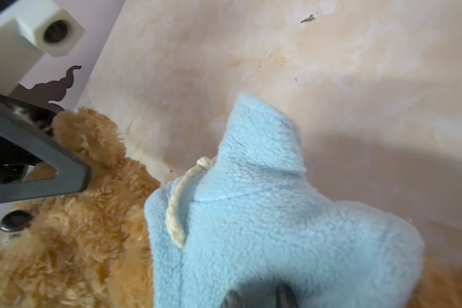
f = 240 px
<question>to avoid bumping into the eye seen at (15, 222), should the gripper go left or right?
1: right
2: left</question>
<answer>1</answer>
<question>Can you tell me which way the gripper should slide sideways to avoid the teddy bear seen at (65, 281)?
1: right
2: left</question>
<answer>1</answer>
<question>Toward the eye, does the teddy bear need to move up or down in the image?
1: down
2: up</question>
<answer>2</answer>
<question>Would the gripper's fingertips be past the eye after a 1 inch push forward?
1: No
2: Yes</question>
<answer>1</answer>
